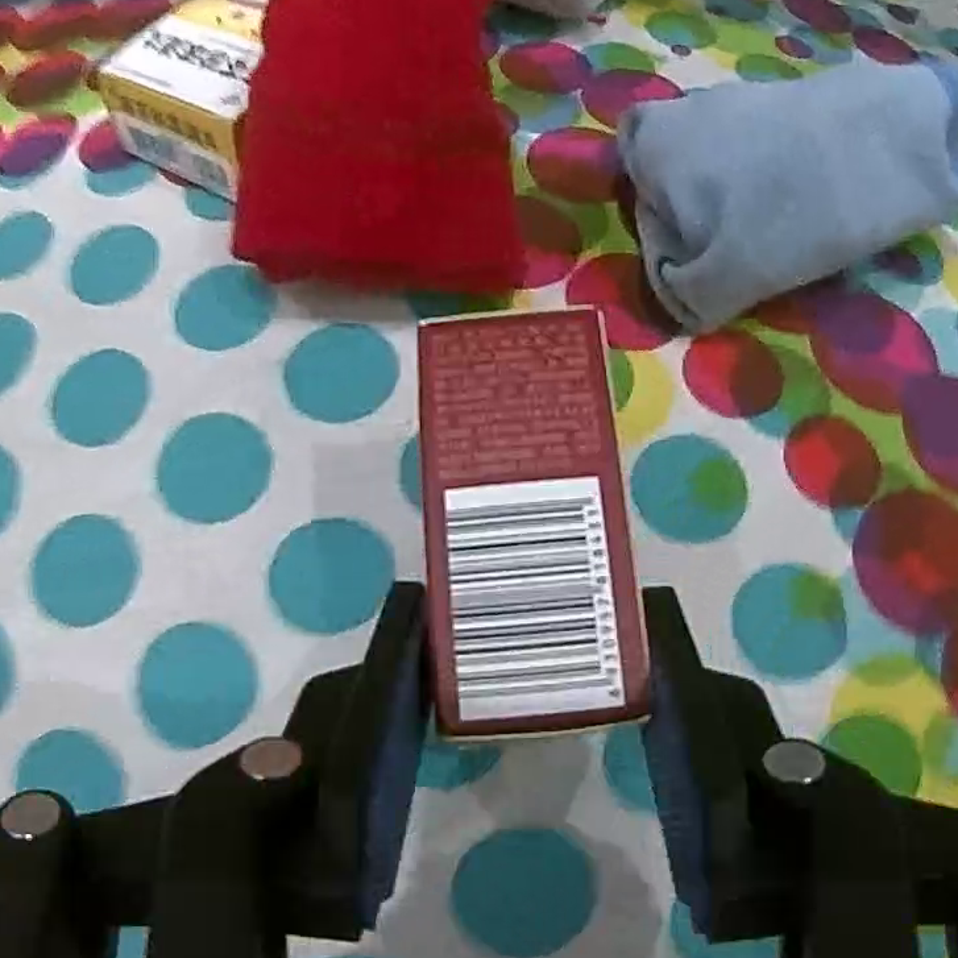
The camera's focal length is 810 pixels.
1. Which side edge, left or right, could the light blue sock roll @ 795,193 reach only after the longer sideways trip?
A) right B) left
B)
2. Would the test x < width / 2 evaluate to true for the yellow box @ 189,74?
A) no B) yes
B)
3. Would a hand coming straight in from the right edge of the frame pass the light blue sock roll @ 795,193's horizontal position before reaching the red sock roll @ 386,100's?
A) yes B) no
A)
